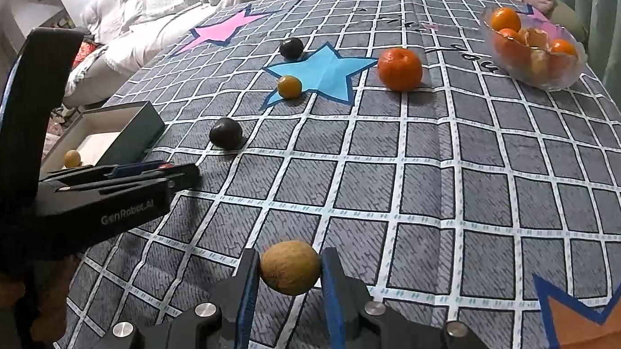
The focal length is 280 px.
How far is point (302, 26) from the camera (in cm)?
36.0
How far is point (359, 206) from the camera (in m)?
0.158
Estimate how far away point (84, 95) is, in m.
1.809
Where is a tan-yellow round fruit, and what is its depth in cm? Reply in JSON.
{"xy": [291, 267], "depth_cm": 10.9}
